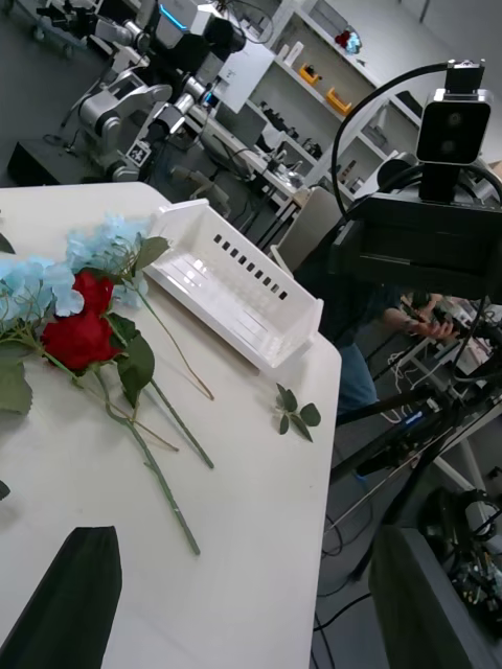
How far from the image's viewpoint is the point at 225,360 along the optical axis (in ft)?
2.441

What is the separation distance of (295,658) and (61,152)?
2.563 metres

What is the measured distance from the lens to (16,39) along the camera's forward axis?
374.5 cm

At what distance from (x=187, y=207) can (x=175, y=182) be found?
3.300 meters

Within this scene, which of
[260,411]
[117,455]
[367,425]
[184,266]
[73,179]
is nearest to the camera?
[117,455]

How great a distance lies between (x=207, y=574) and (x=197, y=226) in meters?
0.726

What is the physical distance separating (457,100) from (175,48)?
210.9 centimetres

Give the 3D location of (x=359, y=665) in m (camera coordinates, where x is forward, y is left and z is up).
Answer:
(1.451, -0.396, -1.186)

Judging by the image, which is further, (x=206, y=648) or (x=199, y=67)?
(x=199, y=67)

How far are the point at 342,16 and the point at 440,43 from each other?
47.45 inches

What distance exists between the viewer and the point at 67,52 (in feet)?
14.695

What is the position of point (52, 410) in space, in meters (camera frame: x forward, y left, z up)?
(0.446, 0.214, -0.083)

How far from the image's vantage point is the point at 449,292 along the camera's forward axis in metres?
0.303

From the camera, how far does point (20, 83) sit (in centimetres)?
312.7

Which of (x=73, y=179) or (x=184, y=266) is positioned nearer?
(x=184, y=266)

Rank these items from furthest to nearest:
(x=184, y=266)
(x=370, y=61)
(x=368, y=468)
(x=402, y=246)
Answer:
(x=370, y=61) → (x=368, y=468) → (x=184, y=266) → (x=402, y=246)

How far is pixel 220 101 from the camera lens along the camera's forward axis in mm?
2896

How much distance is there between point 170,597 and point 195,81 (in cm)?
222.2

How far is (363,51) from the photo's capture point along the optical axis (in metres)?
4.939

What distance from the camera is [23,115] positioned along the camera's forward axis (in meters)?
2.761

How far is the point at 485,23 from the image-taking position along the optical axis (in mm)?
4387

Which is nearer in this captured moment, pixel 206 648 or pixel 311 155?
pixel 206 648

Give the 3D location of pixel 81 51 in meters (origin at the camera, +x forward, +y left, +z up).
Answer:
(4.984, 2.060, 3.489)
